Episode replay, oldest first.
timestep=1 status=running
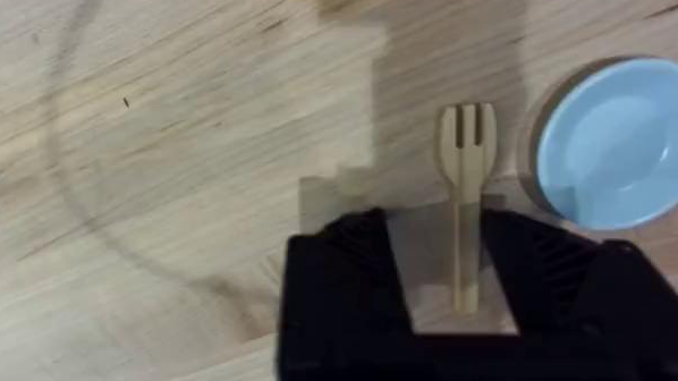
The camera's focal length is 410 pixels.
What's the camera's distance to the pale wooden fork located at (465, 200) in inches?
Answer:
Approximately 7.9 inches
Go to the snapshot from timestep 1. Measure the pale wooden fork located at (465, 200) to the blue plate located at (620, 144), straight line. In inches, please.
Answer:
Approximately 3.0 inches
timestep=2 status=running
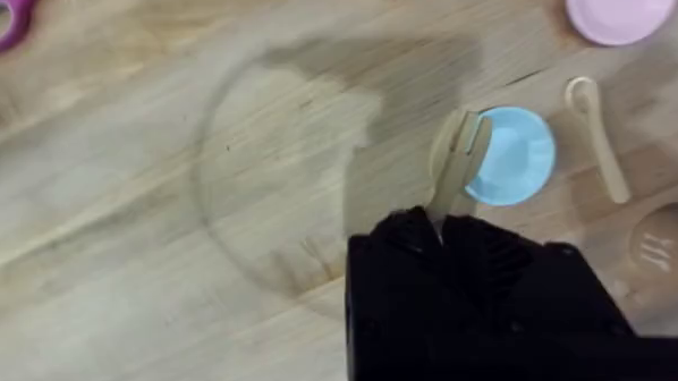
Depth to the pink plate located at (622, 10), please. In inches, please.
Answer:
Approximately 12.3 inches
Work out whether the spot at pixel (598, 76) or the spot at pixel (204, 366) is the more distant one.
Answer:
The spot at pixel (204, 366)
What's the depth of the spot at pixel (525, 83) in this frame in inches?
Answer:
Approximately 13.0 inches
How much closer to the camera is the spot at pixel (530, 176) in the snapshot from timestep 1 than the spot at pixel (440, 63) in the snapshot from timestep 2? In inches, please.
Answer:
5.1 inches
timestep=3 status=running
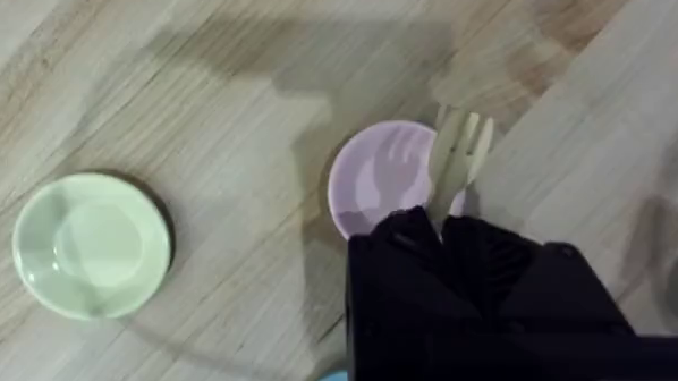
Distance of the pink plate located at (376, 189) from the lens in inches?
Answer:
Approximately 9.3 inches
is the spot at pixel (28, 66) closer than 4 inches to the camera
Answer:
No
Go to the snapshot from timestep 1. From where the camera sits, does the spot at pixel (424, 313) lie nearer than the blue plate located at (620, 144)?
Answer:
No
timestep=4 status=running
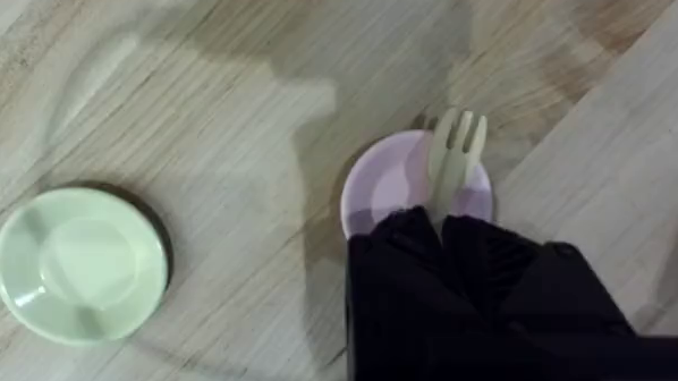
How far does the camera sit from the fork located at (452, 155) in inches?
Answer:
Approximately 8.1 inches
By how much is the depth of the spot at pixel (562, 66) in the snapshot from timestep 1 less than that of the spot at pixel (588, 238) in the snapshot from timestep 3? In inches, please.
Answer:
3.0 inches
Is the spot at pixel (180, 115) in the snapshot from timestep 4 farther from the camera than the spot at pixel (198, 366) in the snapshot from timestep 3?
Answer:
No
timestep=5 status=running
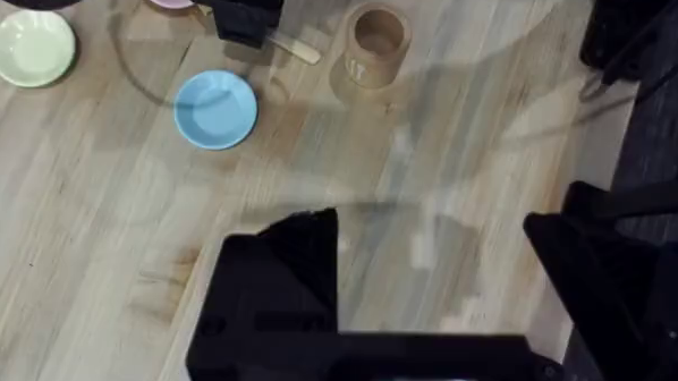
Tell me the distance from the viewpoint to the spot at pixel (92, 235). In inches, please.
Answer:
Approximately 15.3 inches
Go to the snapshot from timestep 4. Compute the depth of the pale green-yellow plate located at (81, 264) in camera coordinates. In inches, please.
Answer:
Approximately 8.0 inches
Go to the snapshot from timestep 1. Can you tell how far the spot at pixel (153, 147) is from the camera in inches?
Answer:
Approximately 7.7 inches
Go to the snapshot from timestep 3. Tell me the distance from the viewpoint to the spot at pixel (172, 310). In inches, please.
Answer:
Approximately 9.3 inches
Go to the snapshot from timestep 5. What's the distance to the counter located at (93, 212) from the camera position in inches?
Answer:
Approximately 15.4 inches
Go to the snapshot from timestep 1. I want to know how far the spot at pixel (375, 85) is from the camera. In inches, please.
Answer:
Approximately 7.3 inches
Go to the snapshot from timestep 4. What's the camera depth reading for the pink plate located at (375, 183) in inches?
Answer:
Approximately 8.3 inches
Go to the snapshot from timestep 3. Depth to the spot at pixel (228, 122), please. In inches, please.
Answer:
Approximately 9.0 inches
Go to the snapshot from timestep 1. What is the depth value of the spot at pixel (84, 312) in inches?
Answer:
Approximately 8.9 inches
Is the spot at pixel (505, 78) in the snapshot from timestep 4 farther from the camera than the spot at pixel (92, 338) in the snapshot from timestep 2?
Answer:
No
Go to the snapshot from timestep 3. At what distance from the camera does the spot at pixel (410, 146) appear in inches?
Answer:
Approximately 9.2 inches
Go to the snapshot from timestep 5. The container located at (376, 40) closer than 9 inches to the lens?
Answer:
No
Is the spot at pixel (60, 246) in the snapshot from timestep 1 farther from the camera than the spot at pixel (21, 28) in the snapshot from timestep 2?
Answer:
No
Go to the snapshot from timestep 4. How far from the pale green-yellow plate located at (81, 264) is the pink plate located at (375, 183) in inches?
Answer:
Approximately 6.0 inches
